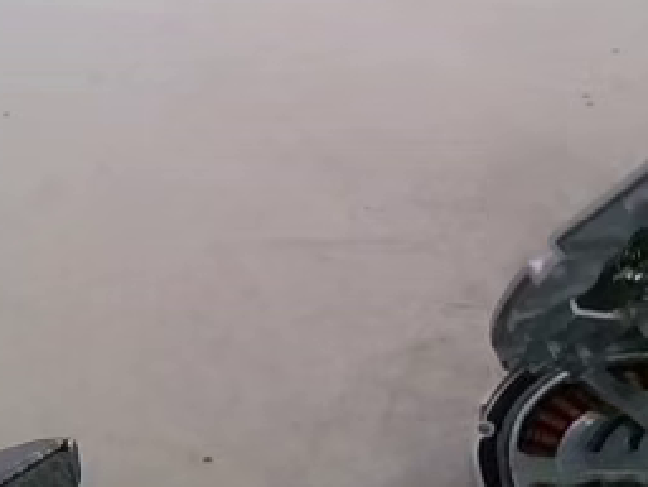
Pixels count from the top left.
What depth does the camera see the spot at pixel <182, 175> at?
[A] 0.327 meters [B] 0.720 meters
Answer: [A] 0.327 meters
What depth does the camera see the spot at pixel <225, 122> at?
[A] 1.365 meters [B] 2.650 meters [C] 0.703 meters [D] 0.362 meters
Answer: [D] 0.362 meters
What depth does the camera see the spot at pixel <147, 46> at?
[A] 0.225 meters [B] 0.117 meters [C] 0.432 meters
Answer: [C] 0.432 meters
What depth does the camera see the spot at pixel <492, 215> at?
[A] 0.299 meters [B] 0.137 meters [C] 0.062 meters
Answer: [A] 0.299 meters
What depth does the camera see the spot at pixel <515, 309> at?
[A] 0.123 meters [B] 0.178 meters
Answer: [B] 0.178 meters
